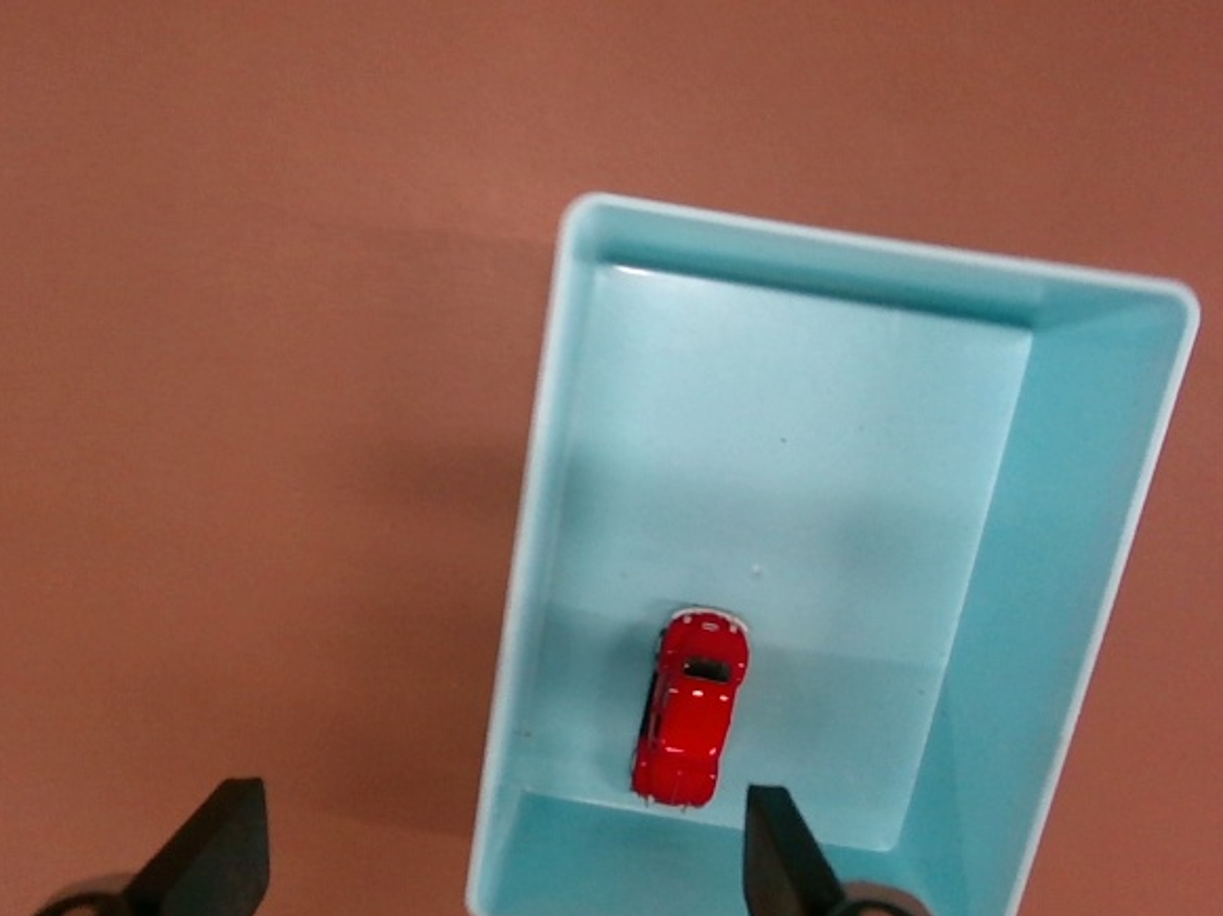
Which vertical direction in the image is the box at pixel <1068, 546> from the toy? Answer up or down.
Up

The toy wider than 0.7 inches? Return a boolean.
True

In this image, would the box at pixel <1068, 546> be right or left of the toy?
Right

